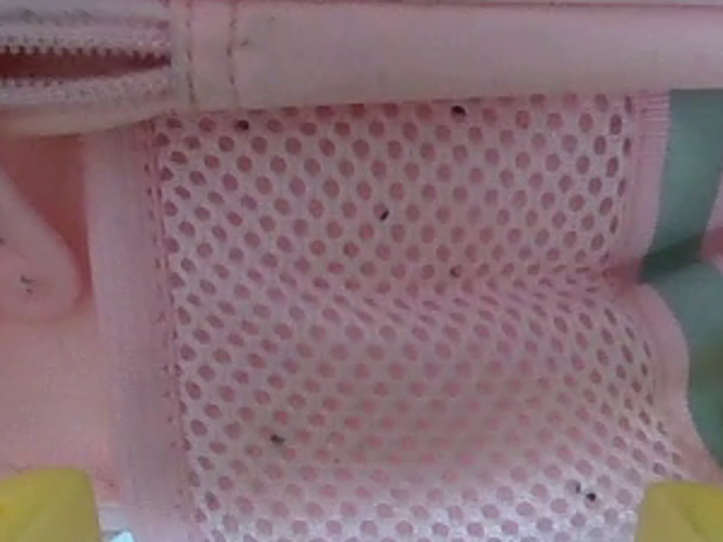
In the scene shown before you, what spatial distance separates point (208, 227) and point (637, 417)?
2.28 inches

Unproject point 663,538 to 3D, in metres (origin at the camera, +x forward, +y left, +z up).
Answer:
(0.089, -0.028, -0.025)

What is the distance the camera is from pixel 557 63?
104 millimetres

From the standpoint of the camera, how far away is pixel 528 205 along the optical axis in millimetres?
114

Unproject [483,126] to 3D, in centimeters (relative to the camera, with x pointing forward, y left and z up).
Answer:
(10.9, -1.4, 1.7)

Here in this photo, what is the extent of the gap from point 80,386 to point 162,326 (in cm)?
1.7

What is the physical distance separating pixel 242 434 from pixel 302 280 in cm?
2.0

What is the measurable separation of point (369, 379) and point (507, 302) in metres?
0.02

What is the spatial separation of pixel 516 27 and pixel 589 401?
4.6 cm

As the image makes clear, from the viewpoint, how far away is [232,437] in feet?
0.38

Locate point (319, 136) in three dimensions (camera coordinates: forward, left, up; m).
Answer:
(0.107, 0.005, 0.015)

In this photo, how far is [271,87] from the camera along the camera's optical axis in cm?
10.1

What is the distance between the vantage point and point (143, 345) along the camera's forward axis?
11.4 centimetres

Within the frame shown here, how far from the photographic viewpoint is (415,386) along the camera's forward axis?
11.4cm

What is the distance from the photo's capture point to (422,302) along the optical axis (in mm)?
116

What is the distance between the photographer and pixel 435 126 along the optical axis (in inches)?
4.29

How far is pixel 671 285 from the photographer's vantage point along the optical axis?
0.397 feet

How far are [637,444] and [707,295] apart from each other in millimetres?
21
